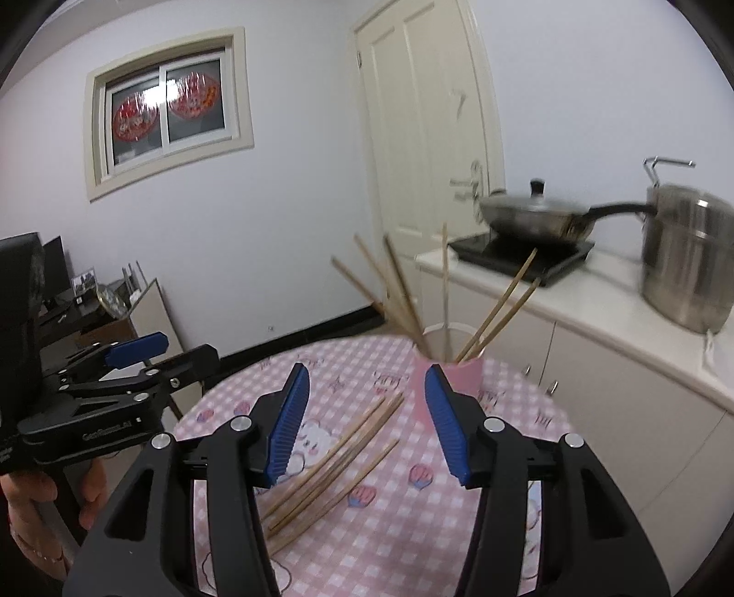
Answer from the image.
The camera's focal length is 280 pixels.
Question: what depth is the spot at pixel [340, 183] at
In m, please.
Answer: 1.618

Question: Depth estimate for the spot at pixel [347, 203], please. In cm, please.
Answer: 167.9

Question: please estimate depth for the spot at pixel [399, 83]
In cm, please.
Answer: 112.7

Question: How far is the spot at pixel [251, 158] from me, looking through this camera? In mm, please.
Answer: 1340

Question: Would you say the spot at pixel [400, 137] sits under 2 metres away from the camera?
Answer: yes

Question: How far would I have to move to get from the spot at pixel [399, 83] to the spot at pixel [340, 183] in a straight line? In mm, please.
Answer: 705

